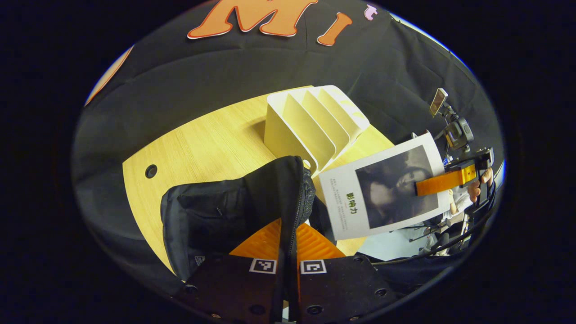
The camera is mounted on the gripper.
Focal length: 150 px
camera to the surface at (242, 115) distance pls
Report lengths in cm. The camera is 52.2 cm from the surface at (242, 115).
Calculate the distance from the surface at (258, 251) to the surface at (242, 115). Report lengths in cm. It comes to 55.1 cm.
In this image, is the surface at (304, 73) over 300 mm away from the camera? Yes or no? Yes.
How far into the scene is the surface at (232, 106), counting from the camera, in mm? Estimated at 539 mm.
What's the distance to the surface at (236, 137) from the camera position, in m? About 0.464 m from the camera.
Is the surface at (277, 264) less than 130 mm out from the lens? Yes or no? Yes.
